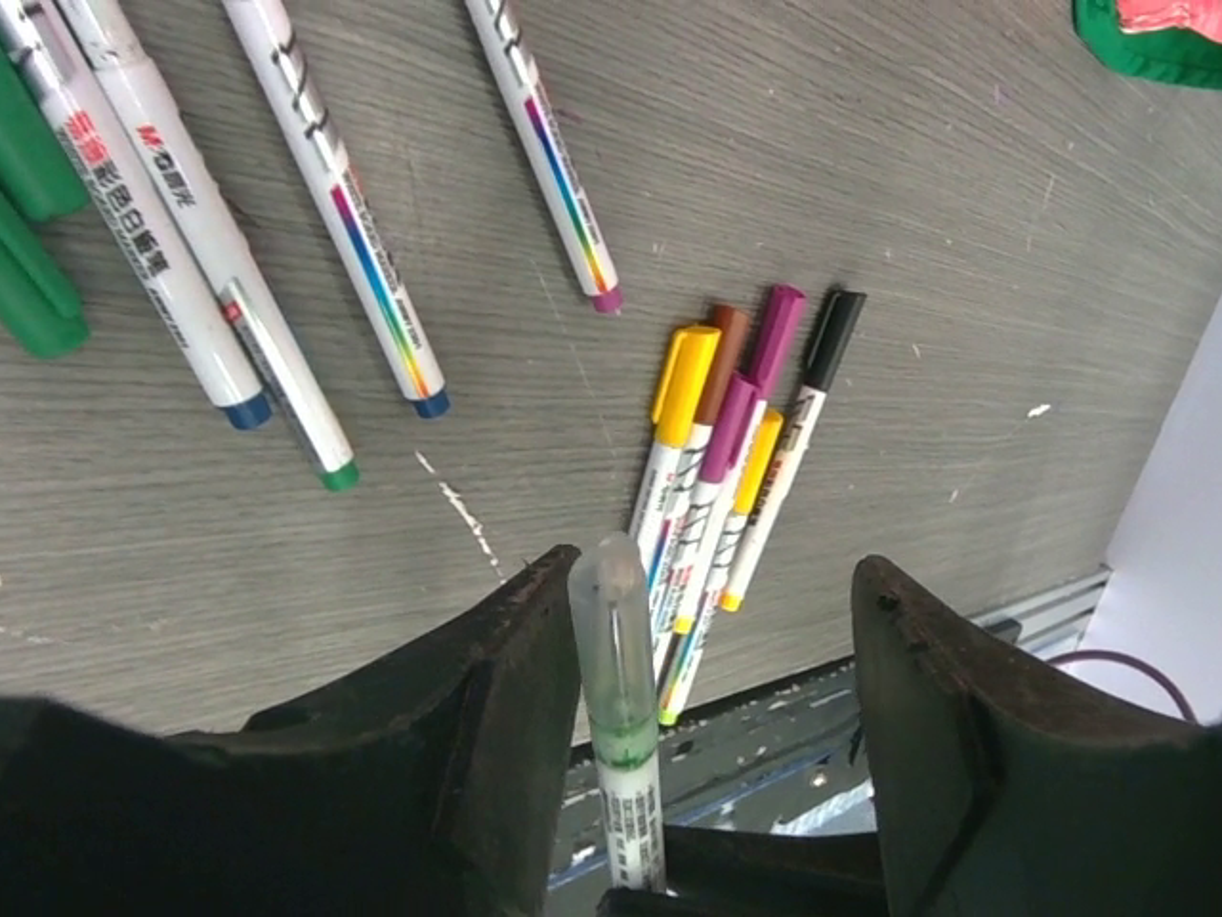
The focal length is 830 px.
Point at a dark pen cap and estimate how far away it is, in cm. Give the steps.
Location: (844, 304)
Edges: (810, 387), (849, 291)
Apparent size = √((849 − 810)² + (387 − 291)²) = 104 px
Physical size ≈ 4.0 cm
Distance from the camera = focal length × physical size ÷ apparent size = 830 × 4.0 ÷ 104 = 31.9 cm
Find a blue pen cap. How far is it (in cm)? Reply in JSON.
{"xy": [249, 415], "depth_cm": 18.1}
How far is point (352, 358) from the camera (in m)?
0.202
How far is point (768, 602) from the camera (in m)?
0.384
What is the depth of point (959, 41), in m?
0.316
